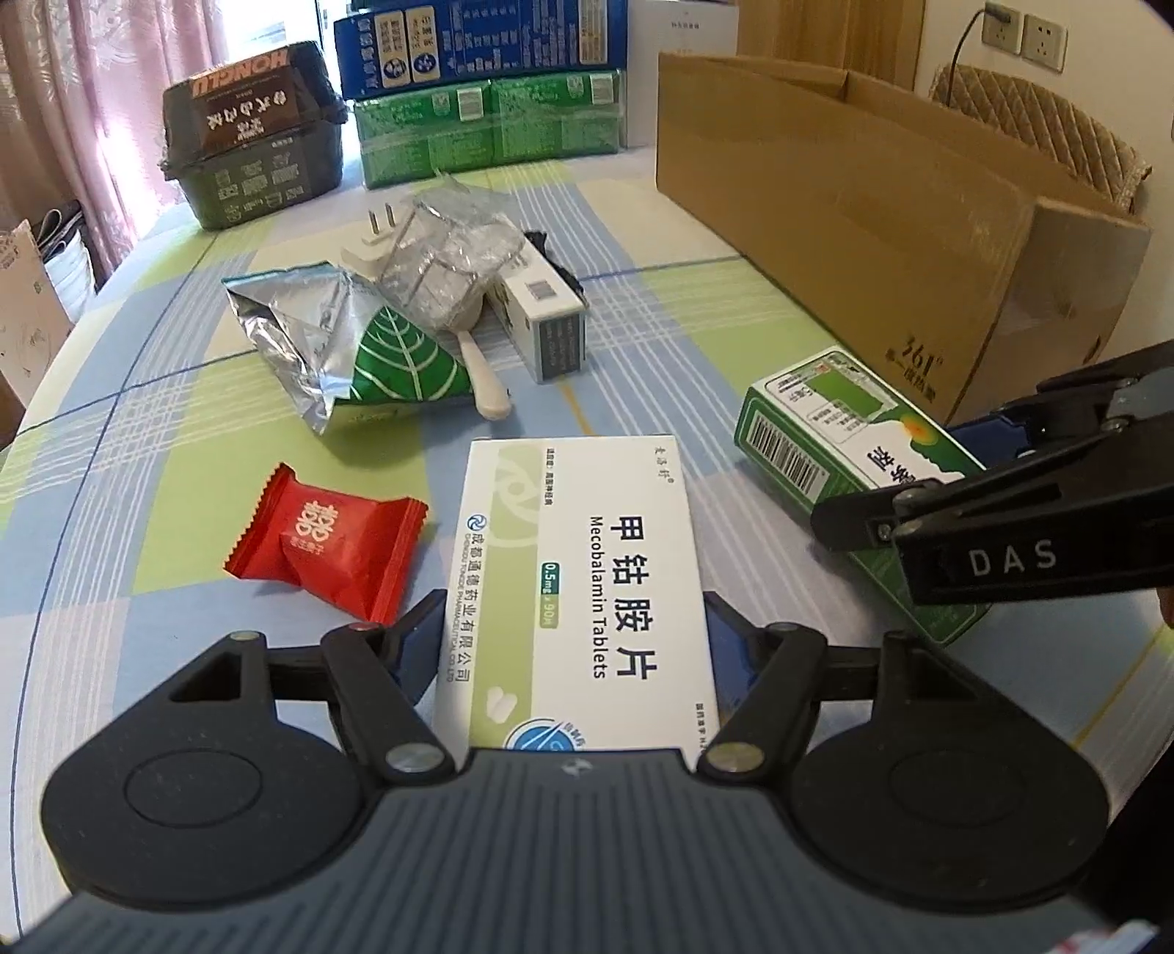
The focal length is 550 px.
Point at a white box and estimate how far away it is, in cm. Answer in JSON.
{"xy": [577, 637], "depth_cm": 12.8}
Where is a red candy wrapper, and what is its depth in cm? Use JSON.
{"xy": [344, 548], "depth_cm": 16.5}
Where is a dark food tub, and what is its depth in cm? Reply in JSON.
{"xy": [254, 130], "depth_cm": 36.2}
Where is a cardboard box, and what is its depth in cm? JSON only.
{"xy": [401, 44], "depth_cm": 35.6}
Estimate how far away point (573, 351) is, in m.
0.25
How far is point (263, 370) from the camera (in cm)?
26.9
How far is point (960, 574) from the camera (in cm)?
8.7
